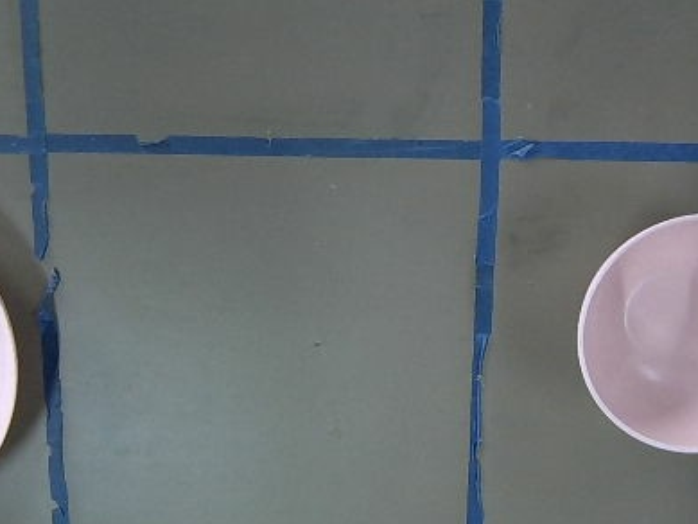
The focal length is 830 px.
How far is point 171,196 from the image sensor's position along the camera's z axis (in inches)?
18.21

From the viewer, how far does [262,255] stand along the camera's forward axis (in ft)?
1.515

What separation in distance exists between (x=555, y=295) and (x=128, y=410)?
0.248 meters

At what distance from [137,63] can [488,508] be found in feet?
1.019

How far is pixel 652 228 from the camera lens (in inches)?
15.60

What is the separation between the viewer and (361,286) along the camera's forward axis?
458mm

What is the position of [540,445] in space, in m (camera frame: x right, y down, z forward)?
(0.109, 0.104, 0.460)

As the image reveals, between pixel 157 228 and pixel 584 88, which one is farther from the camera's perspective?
pixel 157 228

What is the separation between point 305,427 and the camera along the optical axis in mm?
472

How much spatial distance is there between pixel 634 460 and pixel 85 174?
34.1 cm

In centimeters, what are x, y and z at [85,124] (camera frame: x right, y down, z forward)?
(-13.9, -7.2, 46.3)

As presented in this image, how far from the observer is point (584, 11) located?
426 millimetres

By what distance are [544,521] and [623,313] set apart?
130 mm

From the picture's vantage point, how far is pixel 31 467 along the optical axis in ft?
1.614

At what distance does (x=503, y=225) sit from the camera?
44.6 centimetres

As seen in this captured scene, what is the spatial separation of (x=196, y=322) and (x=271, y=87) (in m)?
0.134

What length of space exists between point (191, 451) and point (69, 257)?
4.99 inches

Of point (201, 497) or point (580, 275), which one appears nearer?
point (580, 275)

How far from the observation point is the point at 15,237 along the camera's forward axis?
47.5 centimetres

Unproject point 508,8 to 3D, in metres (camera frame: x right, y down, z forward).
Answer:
(0.082, -0.130, 0.431)

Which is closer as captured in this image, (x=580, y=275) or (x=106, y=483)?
(x=580, y=275)
